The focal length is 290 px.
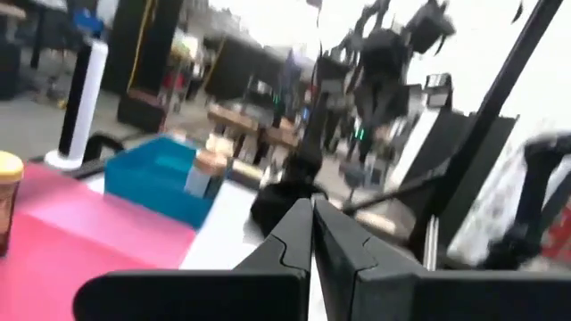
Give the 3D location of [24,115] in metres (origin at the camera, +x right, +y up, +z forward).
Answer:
(-2.500, 0.454, 2.721)

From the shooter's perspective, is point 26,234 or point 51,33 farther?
point 51,33

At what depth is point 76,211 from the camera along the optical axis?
0.38 metres

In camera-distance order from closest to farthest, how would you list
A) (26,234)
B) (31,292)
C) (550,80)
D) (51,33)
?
(31,292) → (26,234) → (550,80) → (51,33)

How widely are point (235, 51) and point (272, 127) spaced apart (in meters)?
2.81

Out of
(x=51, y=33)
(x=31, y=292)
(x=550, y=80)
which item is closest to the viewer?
(x=31, y=292)

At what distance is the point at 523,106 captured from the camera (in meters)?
2.93

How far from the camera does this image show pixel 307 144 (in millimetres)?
718

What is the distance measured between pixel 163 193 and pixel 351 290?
17.85 inches

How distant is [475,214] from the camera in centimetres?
292.3

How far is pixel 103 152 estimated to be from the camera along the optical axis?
0.62 m

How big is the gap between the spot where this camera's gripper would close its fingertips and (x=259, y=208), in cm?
50.1

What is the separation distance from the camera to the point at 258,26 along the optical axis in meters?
4.14

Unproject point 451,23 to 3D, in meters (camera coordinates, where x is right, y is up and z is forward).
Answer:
(0.236, 0.200, 0.409)

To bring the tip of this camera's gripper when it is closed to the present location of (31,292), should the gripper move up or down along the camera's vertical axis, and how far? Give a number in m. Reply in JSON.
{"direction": "down", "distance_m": 0.110}

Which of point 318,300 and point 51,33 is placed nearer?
point 318,300

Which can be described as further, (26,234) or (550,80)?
(550,80)

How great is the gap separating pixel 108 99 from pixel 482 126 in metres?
4.40

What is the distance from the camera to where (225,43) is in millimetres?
4236

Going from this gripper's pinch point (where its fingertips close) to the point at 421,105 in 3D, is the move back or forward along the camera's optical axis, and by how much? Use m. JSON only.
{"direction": "forward", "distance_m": 0.289}

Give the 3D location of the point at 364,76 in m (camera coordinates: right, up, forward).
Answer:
(0.111, 0.125, 0.415)

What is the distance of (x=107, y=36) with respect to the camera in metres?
3.65

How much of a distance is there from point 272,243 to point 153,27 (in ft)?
13.87

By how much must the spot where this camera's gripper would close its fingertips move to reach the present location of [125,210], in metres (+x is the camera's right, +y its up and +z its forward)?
(-0.220, -0.043, 0.262)

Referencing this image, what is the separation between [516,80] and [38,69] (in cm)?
493.3

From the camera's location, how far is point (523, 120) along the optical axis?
279.1 centimetres

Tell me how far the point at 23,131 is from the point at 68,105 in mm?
664
